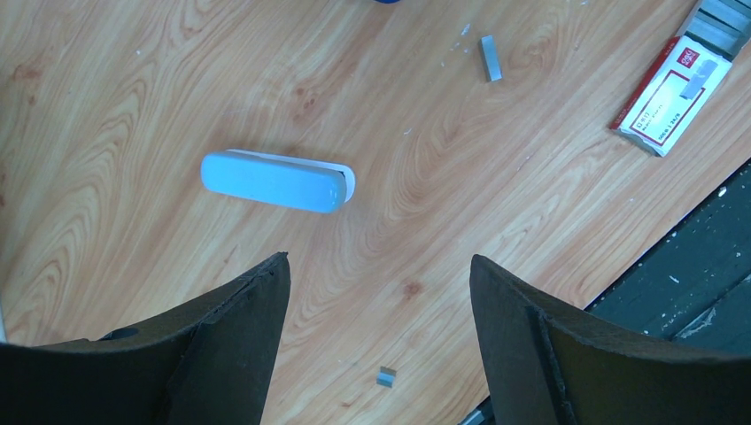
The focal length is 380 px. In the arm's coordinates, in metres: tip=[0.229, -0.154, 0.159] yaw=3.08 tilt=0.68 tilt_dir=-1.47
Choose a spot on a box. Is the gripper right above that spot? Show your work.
Box: pixel (686, 73)
Going straight down, the gripper lands at: (404, 197)
Offset right in the image ~ 0.182 m
Offset up in the image ~ 0.091 m
Image right, in the arm's axes = (cos(yaw), sin(yaw)) = (cos(3.08), sin(3.08)) = (-0.998, 0.062)
Image up, in the arm's axes = (-sin(yaw), cos(yaw)) = (-0.062, -0.998)
Move = offset right * image right + offset up * image up = 0.182 * (-0.998, 0.062) + 0.091 * (-0.062, -0.998) = (-0.187, -0.080) m
Goal = tip + move = (0.229, -0.154) + (-0.187, -0.080) = (0.042, -0.234) m
Distance to move = sqrt((-0.187)**2 + (-0.080)**2) = 0.203 m
Lined up (within 0.02 m)? 0.203 >= 0.02, so no
